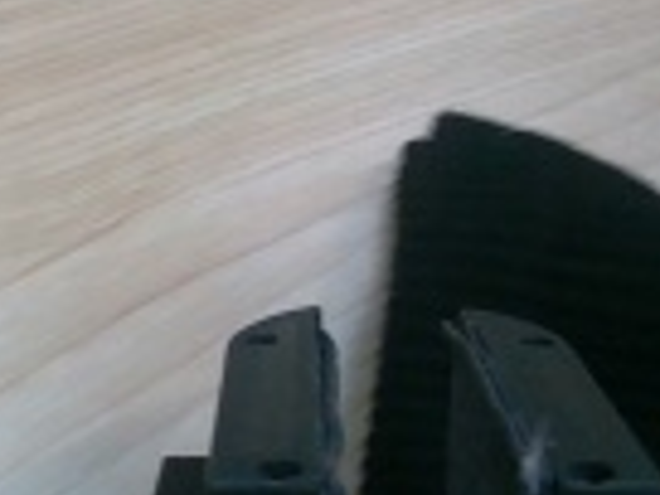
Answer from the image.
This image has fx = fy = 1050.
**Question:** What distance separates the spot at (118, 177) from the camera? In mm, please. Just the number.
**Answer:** 157

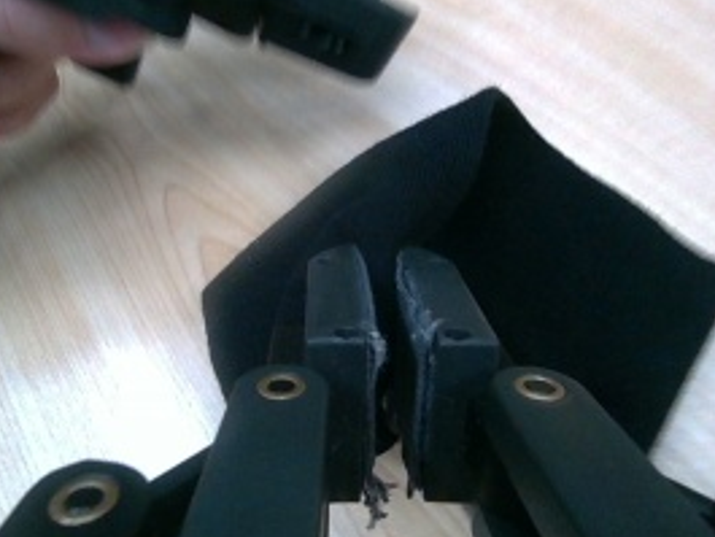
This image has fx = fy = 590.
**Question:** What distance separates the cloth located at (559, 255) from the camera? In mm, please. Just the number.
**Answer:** 165

